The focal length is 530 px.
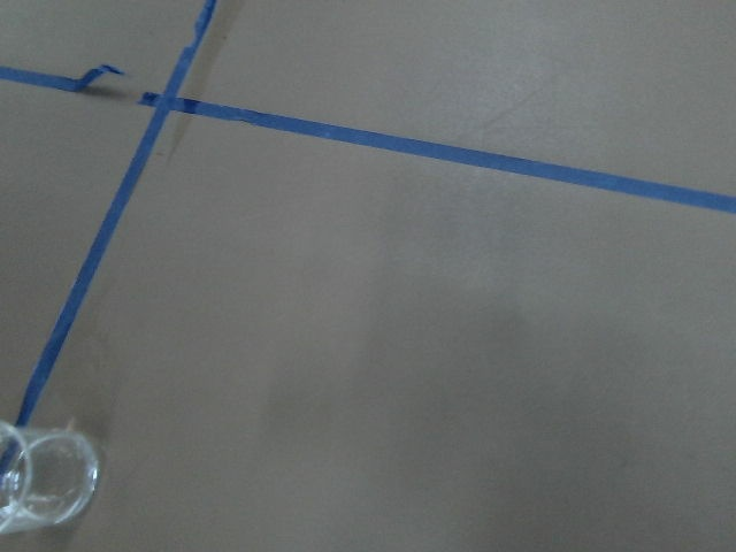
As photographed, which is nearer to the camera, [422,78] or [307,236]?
[307,236]

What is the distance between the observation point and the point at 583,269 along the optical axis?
29.4 cm

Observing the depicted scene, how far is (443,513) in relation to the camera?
0.854ft

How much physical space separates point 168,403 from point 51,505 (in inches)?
2.89

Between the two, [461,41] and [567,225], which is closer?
[567,225]

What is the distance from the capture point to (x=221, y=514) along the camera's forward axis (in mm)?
268

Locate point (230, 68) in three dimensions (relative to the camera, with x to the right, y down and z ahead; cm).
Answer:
(-9.3, -13.8, 35.6)

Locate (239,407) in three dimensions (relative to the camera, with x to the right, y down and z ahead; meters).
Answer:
(-0.069, 0.071, 0.284)

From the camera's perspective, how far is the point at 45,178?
34.0 centimetres

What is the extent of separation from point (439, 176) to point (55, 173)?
0.24 m

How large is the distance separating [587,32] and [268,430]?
0.31m

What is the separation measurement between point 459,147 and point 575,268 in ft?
0.33

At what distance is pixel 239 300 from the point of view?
303 mm

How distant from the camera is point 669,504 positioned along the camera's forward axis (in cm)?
25.4

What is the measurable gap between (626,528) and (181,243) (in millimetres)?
281

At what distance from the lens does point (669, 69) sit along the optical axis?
1.080 ft

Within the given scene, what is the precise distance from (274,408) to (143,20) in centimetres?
29.0

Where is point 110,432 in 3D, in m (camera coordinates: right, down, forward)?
(-0.139, 0.085, 0.285)

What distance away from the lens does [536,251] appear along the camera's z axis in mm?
299

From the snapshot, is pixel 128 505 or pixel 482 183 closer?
pixel 128 505

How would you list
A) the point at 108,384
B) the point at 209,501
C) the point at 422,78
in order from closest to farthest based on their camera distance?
the point at 209,501
the point at 108,384
the point at 422,78

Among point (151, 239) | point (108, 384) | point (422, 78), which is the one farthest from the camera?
point (422, 78)

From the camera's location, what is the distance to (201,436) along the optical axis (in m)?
0.28
